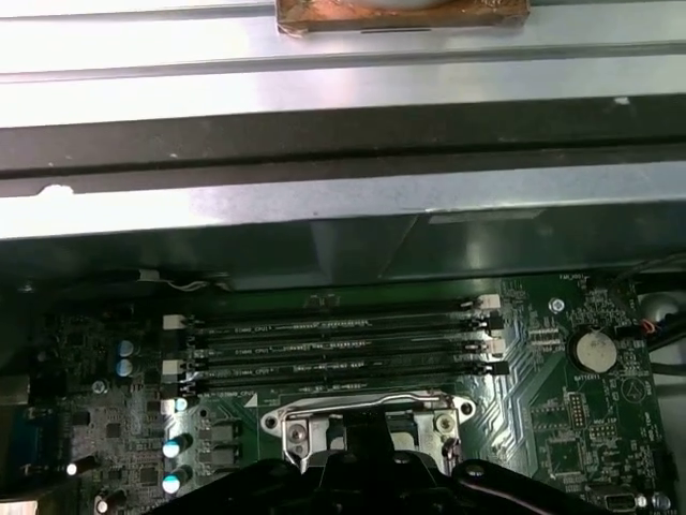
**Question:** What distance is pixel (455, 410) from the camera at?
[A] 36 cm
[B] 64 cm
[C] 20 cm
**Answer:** [C] 20 cm

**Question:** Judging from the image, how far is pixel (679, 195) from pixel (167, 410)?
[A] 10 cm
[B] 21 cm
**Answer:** [B] 21 cm

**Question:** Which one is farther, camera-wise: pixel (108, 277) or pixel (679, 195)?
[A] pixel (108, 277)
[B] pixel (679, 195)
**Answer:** [A] pixel (108, 277)

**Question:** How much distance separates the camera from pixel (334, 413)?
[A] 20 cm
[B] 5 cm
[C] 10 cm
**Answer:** [A] 20 cm

